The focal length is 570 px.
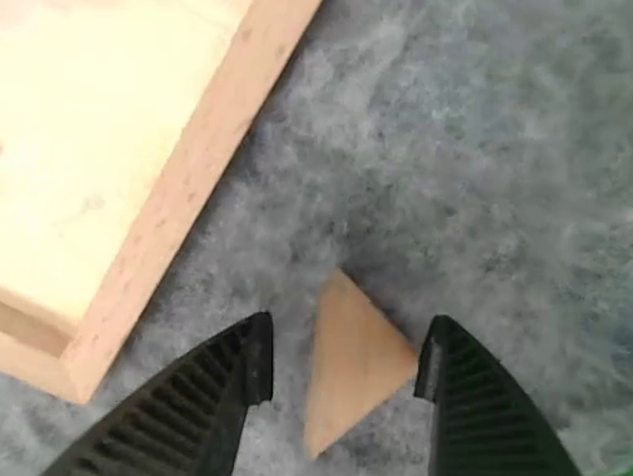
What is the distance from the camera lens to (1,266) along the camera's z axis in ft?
0.398

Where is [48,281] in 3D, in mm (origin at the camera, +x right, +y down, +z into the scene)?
(-59, 9, 123)

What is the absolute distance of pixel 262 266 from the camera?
0.127 meters

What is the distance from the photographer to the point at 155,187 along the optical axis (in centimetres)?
11.0

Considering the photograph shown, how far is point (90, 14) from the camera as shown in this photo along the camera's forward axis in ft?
0.339

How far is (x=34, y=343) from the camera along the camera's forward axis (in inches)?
4.79

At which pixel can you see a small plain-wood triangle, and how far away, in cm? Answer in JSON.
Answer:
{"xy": [354, 373], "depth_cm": 13.0}

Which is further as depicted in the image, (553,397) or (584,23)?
(553,397)

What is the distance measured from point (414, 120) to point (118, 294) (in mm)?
71

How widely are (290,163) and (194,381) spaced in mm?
48

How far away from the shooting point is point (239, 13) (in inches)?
4.11

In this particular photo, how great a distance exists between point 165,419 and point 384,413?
66 mm

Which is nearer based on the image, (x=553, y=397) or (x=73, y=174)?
(x=73, y=174)

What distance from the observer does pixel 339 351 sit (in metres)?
0.130

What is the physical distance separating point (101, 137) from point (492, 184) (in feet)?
0.265

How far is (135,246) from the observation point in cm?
11.4

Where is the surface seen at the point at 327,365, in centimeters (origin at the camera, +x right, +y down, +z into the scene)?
(0.2, 2.9, 13.2)

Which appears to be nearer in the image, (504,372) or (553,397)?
(504,372)
